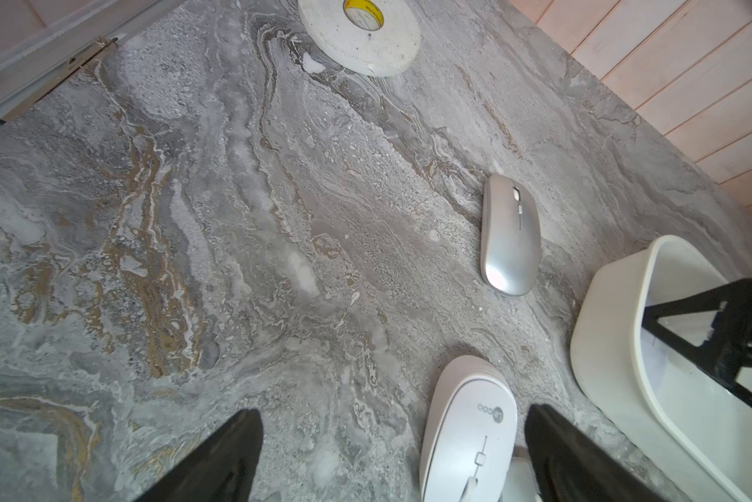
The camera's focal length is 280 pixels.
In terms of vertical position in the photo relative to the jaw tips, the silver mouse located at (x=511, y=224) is further up.
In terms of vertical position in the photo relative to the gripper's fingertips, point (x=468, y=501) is further down.
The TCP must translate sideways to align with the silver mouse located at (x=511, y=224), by 0.10 meters to the right.
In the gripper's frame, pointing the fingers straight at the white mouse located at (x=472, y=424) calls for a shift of 0.05 meters to the right and 0.08 meters down.
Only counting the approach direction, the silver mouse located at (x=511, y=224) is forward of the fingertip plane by 0.17 meters.
